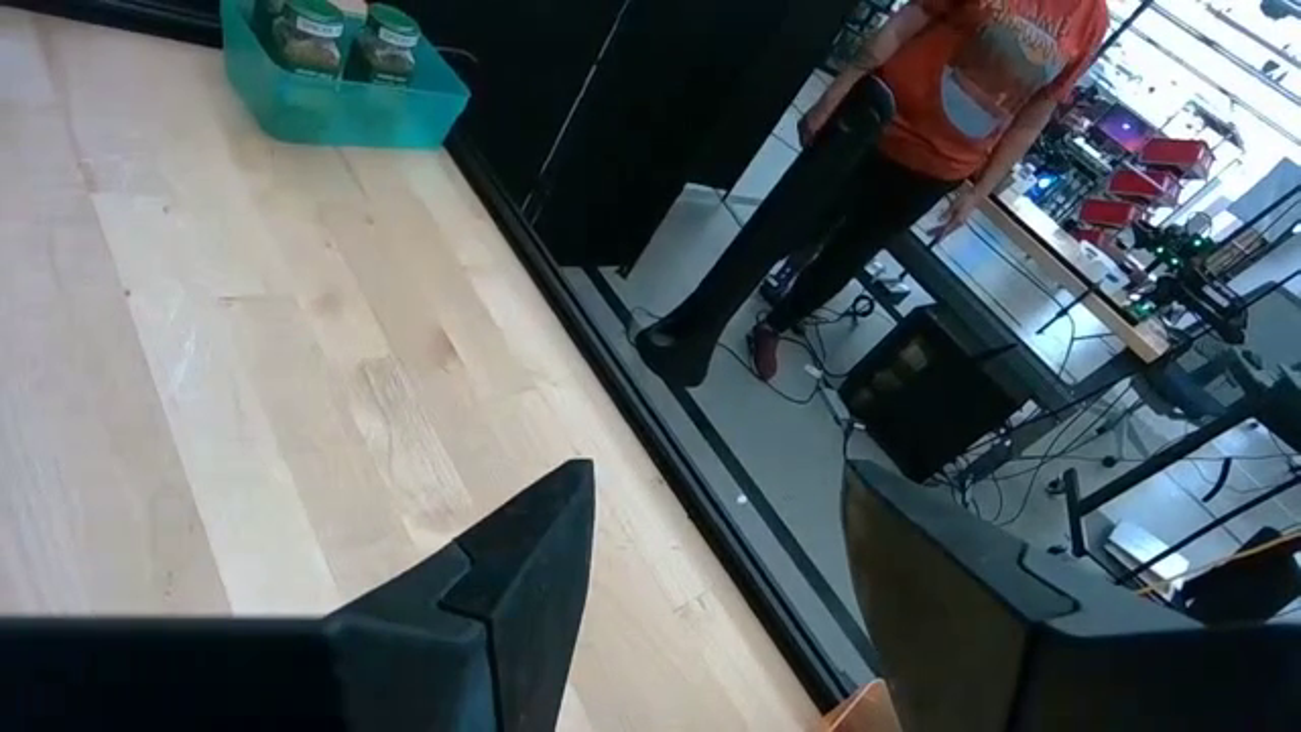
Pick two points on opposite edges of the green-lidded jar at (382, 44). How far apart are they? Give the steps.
Real size ≈ 4.9 cm
Endpoints: (356, 40), (414, 50)
Size in pixels = √((414 − 356)² + (50 − 40)²) = 59 px
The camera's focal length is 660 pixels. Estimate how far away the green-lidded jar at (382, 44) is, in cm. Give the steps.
Depth = focal length × real size ÷ size in pixels = 660 × 4.9 ÷ 59 = 54.8 cm
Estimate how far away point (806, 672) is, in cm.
46.0
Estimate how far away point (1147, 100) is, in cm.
288.2
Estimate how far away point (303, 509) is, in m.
0.362
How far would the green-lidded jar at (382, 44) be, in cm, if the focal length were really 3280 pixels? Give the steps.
Depth = focal length × real size ÷ size in pixels = 3280 × 4.9 ÷ 59 = 272.4 cm
